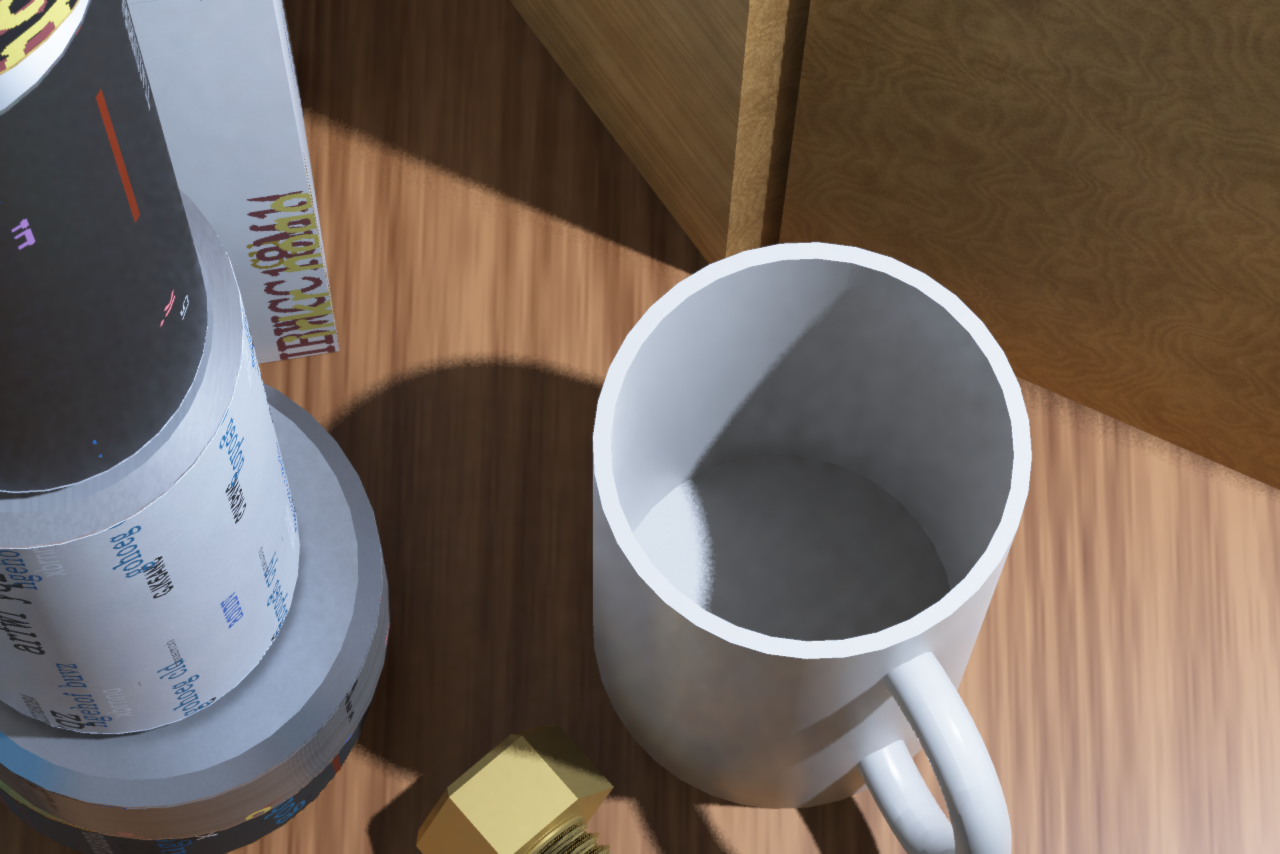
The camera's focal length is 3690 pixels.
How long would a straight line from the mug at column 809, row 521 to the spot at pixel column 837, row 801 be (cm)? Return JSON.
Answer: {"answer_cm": 5.7}
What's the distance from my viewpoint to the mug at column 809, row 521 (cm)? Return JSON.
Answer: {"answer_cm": 73.9}
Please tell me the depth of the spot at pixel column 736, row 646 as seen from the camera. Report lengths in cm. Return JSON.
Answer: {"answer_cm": 61.9}
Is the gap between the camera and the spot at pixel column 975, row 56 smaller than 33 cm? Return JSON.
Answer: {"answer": false}
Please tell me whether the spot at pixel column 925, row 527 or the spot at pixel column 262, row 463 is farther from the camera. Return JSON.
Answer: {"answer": "spot at pixel column 925, row 527"}
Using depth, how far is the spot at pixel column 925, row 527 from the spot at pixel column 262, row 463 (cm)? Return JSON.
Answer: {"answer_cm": 18.6}
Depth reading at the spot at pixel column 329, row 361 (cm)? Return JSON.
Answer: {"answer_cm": 75.3}
